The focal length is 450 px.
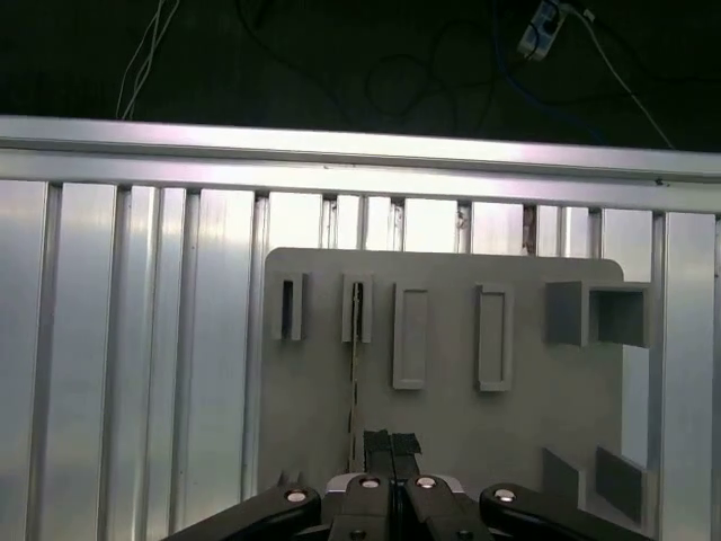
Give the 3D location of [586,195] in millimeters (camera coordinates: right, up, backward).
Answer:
(137, 49, -268)

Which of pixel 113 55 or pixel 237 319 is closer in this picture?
pixel 237 319

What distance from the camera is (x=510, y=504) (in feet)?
0.346

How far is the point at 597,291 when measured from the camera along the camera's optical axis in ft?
0.741

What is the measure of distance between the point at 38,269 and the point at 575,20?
132.2 cm

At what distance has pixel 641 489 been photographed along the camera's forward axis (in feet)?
0.713

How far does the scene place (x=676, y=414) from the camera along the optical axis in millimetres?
264

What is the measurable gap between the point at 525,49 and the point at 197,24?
828 millimetres

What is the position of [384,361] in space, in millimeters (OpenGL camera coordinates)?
(15, -47, -252)

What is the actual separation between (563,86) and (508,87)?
144 mm

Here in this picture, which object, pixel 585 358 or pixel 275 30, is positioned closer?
pixel 585 358

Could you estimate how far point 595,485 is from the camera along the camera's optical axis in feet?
0.824

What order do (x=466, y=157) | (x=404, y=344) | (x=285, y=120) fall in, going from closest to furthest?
(x=404, y=344), (x=466, y=157), (x=285, y=120)

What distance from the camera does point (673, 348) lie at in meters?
0.266

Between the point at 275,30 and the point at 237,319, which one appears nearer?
the point at 237,319

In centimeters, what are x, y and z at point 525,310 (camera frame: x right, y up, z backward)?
(9.6, -1.9, -25.6)

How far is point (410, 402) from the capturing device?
252 mm

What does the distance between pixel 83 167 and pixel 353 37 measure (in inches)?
40.07

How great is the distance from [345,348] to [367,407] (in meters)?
0.035

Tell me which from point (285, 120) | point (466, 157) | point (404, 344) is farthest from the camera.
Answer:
point (285, 120)

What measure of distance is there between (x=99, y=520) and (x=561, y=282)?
297 mm

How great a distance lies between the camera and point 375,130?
3.612 feet

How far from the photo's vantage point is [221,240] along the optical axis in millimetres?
260
